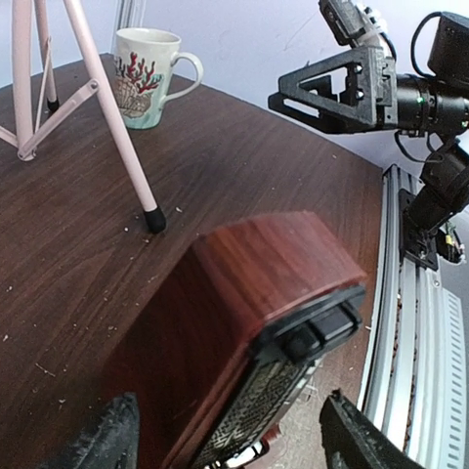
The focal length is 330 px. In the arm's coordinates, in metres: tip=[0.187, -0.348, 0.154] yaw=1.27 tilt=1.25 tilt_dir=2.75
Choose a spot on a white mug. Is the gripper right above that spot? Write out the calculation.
White mug: pixel (147, 53)
Where the gripper would land: (230, 411)
Offset right in the picture ≈ -0.112 m
Offset up in the picture ≈ 0.406 m
Picture right, in the arm's axes = (cos(yaw), sin(yaw)) = (cos(1.27), sin(1.27)) = (0.296, 0.955)
Picture up, in the arm's axes = (-sin(yaw), cos(yaw)) = (-0.955, 0.296)
Move = offset right · picture right + offset up · picture up = -0.112 · (0.296, 0.955) + 0.406 · (-0.955, 0.296) = (-0.421, 0.013) m
Goal = tip + move = (0.187, -0.348) + (-0.421, 0.013) = (-0.234, -0.335) m
Distance to move = √((-0.421)² + 0.013²) = 0.421 m
Lined up (within 0.02 m)? 0.421 ≥ 0.02, so no
